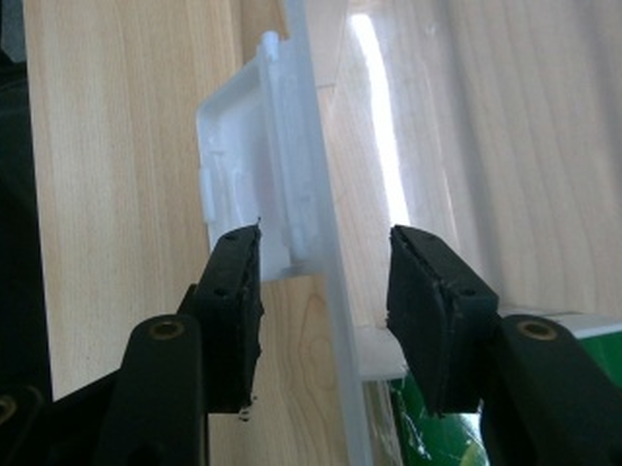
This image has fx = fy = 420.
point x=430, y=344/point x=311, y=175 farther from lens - point x=311, y=175
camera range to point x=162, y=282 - 20.0 cm
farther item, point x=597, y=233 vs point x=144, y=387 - point x=597, y=233
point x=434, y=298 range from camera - 7.8 cm
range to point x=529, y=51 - 21.5 cm
